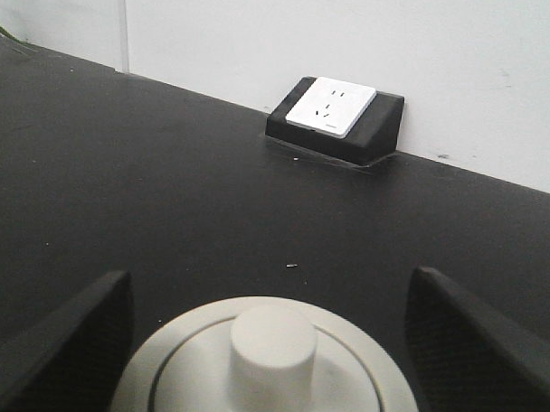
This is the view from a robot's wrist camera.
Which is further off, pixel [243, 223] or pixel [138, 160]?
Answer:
pixel [138, 160]
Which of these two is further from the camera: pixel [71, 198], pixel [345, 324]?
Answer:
pixel [71, 198]
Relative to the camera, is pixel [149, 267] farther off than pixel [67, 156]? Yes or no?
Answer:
No
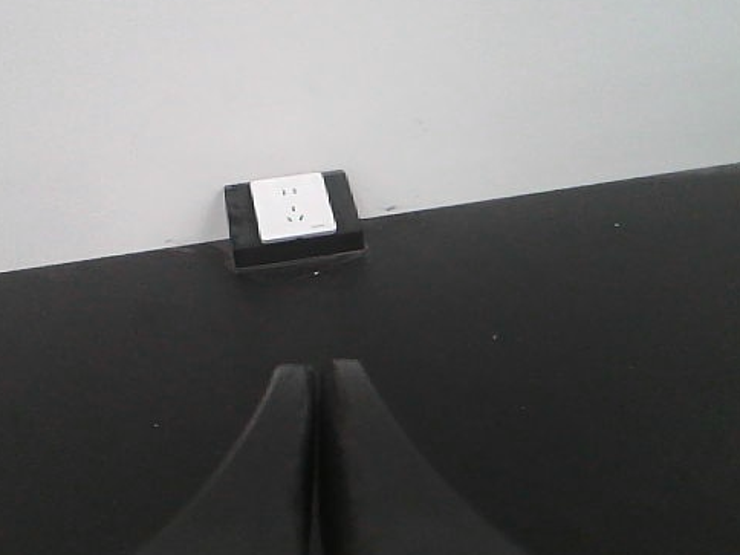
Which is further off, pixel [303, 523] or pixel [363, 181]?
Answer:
pixel [363, 181]
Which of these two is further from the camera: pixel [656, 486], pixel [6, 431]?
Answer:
pixel [6, 431]
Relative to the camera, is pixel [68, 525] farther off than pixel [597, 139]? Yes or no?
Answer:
No
